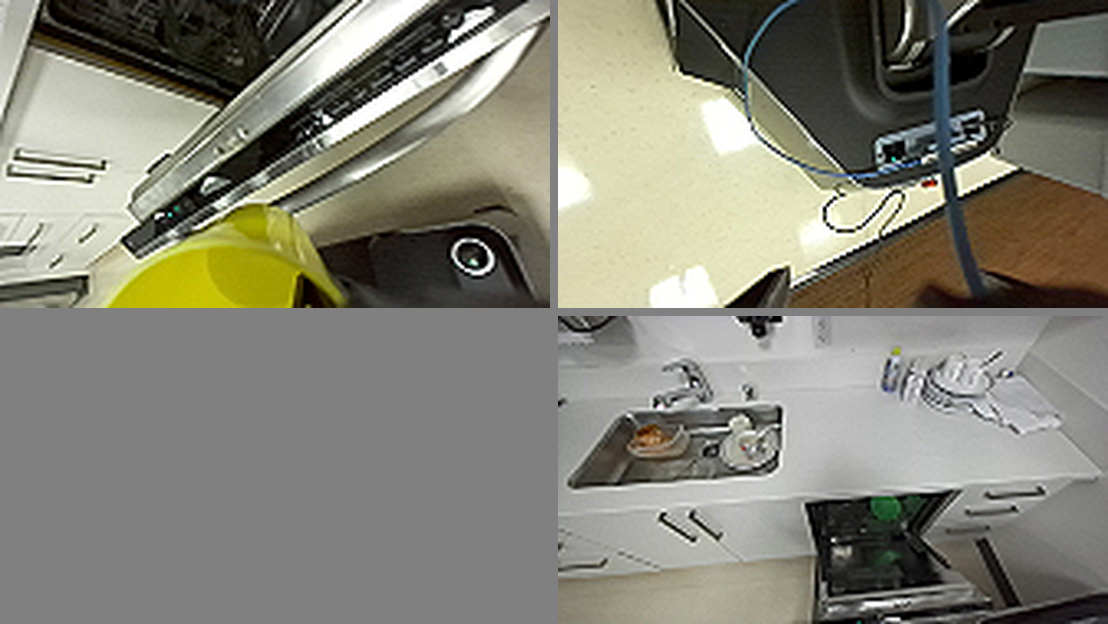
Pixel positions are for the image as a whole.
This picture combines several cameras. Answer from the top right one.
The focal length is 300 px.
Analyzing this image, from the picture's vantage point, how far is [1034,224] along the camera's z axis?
4.067 feet

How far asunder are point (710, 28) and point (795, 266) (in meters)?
0.688

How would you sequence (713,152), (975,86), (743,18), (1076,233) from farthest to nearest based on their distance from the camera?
(1076,233) → (713,152) → (975,86) → (743,18)

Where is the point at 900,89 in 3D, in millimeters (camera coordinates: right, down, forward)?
(101, -97, 449)

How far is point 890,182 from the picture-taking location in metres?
0.443

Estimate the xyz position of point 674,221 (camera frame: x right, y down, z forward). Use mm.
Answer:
(-360, 152, 672)

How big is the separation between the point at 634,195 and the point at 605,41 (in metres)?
0.308

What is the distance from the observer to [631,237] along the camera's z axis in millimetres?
646

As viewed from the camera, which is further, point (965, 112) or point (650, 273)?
point (650, 273)

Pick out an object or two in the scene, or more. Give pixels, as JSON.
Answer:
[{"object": "blue cable", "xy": [942, 149]}]

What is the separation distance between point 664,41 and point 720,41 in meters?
0.338

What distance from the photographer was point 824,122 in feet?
1.297

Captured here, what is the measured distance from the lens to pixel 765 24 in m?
0.339

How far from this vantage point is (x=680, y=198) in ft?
2.193

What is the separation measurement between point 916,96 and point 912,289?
0.843 m

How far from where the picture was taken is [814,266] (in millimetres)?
849

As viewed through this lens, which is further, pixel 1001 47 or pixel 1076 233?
pixel 1076 233

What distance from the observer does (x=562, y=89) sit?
54.0cm
